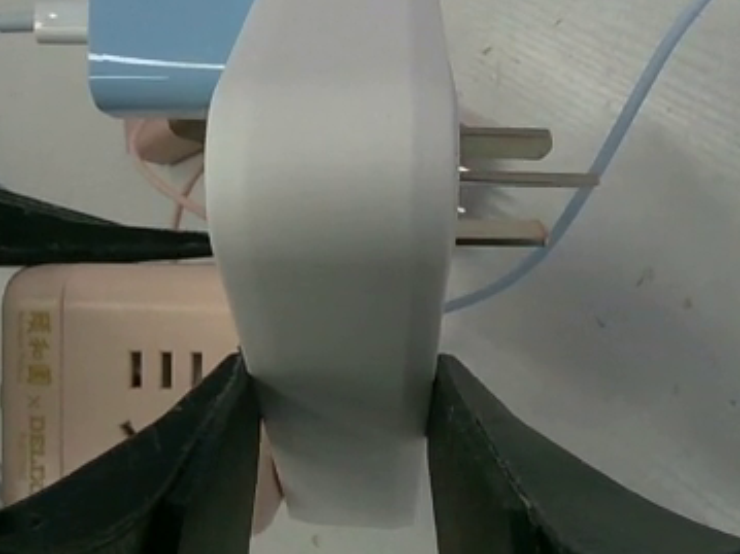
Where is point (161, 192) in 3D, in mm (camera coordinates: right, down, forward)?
(-100, -41, 388)

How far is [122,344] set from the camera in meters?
0.164

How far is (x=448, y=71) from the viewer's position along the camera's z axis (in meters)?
0.107

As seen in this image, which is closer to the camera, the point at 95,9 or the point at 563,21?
the point at 95,9

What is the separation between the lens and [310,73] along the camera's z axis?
0.101 meters

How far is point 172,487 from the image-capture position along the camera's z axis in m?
0.085

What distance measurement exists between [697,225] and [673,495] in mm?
82

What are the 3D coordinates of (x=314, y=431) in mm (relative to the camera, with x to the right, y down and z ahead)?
(-10, 27, 142)

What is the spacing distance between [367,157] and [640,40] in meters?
0.199

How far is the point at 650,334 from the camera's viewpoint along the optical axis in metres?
0.253

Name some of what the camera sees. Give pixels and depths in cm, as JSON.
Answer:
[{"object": "white socket block", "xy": [334, 139], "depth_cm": 9.7}, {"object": "blue charger", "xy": [178, 7], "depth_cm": 16.9}]

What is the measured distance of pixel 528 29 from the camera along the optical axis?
11.28 inches

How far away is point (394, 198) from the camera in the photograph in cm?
9.8

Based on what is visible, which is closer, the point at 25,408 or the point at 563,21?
the point at 25,408

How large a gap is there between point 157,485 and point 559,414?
0.661ft

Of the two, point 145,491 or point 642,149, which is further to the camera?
point 642,149

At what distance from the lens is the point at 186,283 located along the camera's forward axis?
16.6 centimetres

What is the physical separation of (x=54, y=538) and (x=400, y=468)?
93 mm
